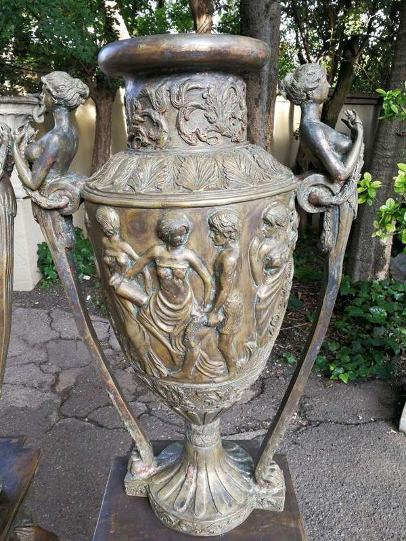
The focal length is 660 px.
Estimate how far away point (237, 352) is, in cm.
140.7
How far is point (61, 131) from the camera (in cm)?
133.5
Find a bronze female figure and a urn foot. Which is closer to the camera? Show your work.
Bronze female figure: pixel (52, 143), depth ≈ 132.9 cm
Urn foot: pixel (206, 485), depth ≈ 164.6 cm
Compare the depths: 132.9 < 164.6
Closer to the camera: bronze female figure
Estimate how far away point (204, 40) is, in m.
1.24
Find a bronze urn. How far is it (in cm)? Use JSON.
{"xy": [196, 253], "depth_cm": 129.8}
